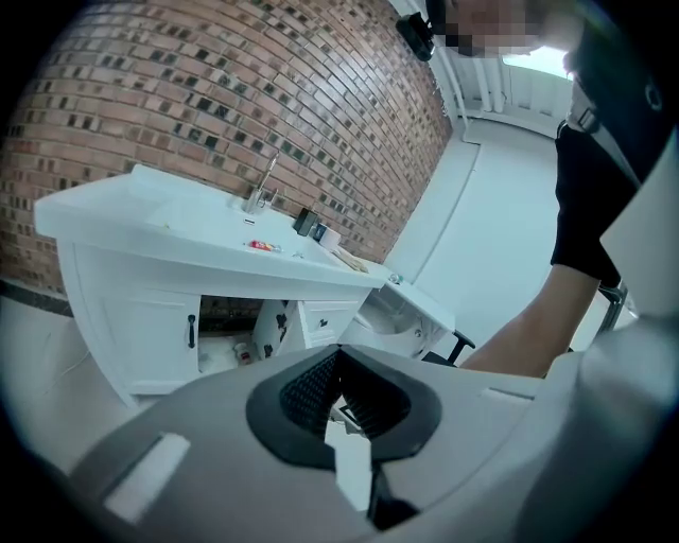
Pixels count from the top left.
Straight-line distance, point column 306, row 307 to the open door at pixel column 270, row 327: 22.1 centimeters.
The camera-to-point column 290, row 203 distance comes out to 75.7 centimeters.
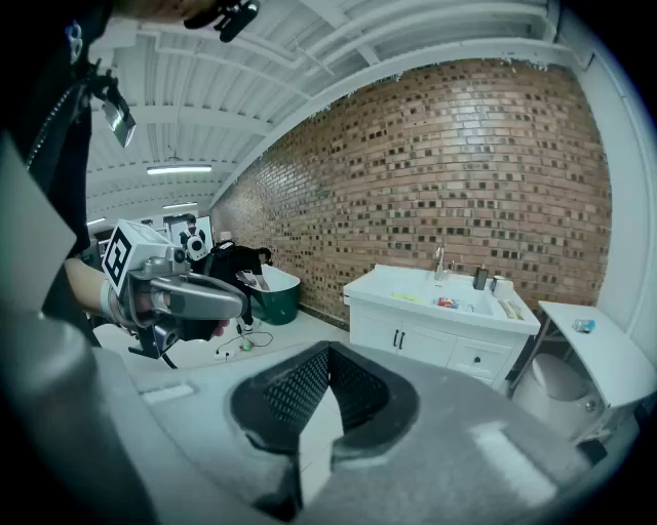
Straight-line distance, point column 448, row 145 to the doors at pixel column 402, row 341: 128.4 centimeters.
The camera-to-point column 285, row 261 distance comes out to 210.3 centimeters.
